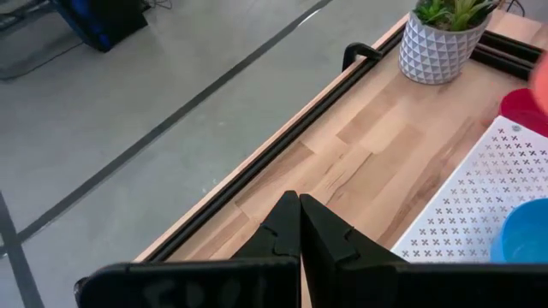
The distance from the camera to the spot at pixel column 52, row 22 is 255.1 cm.
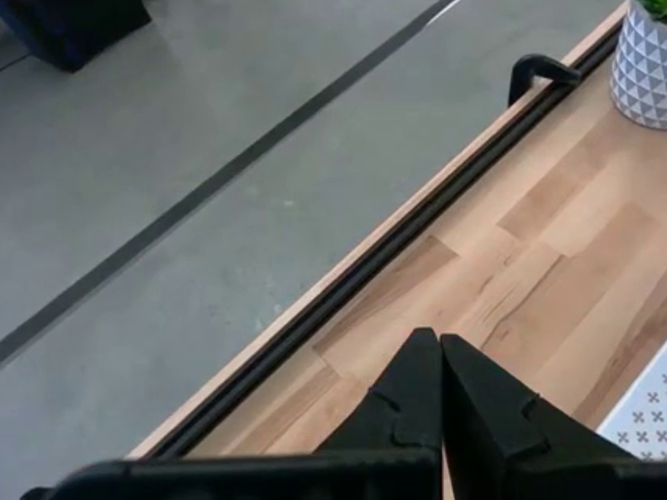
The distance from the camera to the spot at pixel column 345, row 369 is 47.9 cm.
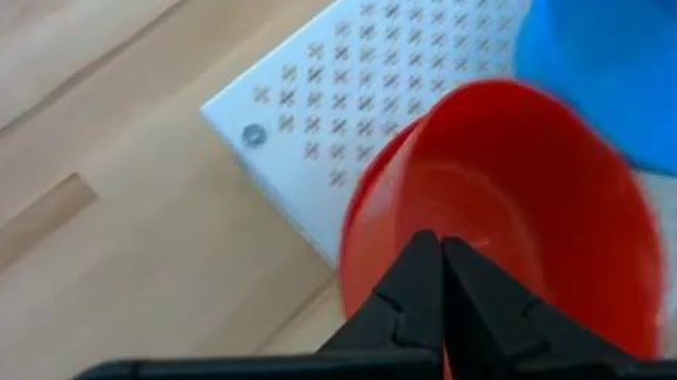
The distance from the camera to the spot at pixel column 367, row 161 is 21.5 cm.
